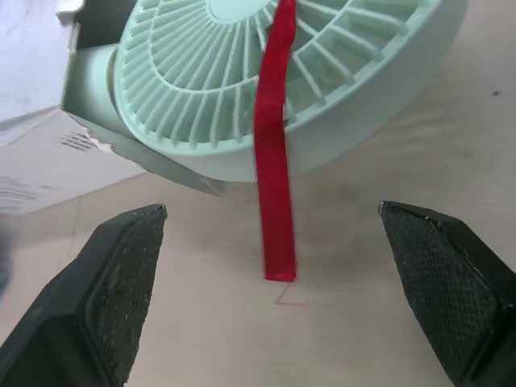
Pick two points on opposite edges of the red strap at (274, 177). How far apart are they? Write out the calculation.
Actual size ≈ 7.8 cm
Endpoints: (274, 18), (274, 280)
Apparent size = 280 - 18 = 262 px
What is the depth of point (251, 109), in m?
0.097
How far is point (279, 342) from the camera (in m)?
0.142
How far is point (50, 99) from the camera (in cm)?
16.5
